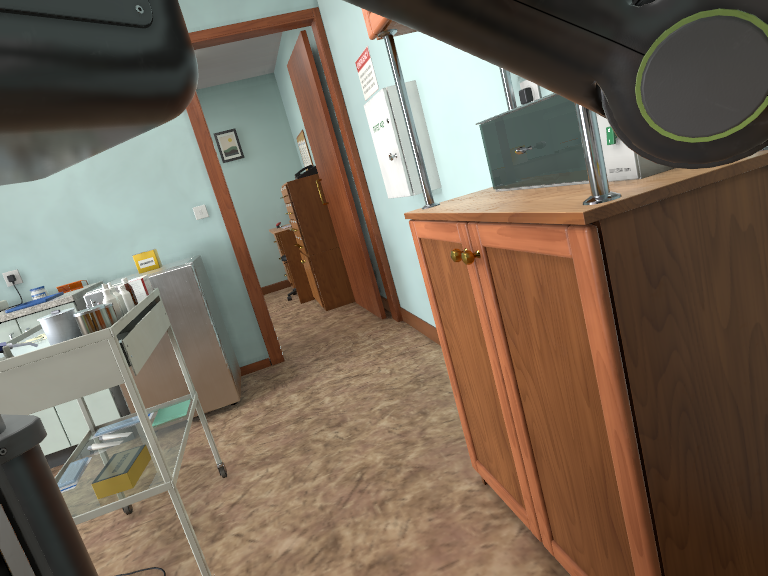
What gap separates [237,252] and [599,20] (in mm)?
3286

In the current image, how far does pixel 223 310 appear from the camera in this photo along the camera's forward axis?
3403 mm

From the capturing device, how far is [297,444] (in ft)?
7.521

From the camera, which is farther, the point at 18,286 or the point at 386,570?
the point at 18,286

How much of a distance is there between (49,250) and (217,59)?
2857 mm

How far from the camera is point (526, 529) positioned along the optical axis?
4.681 feet

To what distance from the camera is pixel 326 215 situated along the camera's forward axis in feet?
14.952

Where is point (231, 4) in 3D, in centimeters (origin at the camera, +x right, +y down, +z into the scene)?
(-92.8, -172.5, 317.0)

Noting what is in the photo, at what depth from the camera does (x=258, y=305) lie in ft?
11.303

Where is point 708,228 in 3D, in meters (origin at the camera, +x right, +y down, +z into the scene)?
(0.477, -0.087, 0.766)

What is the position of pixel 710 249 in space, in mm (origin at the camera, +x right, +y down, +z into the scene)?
(484, -57, 772)

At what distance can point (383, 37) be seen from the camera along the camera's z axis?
135.6 centimetres

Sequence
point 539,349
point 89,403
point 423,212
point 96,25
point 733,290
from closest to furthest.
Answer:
point 96,25
point 733,290
point 539,349
point 423,212
point 89,403

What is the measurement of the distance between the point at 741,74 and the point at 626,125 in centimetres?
5.2

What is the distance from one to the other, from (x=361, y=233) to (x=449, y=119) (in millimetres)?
1817

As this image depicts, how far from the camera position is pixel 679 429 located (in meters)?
0.803

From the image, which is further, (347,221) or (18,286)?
(347,221)

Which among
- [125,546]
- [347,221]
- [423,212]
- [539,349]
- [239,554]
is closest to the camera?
[539,349]

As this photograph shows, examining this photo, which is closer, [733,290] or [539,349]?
[733,290]

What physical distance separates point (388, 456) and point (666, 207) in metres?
1.510

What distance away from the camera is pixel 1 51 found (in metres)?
0.189

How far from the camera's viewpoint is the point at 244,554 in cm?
165.1

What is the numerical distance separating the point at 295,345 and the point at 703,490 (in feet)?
10.645
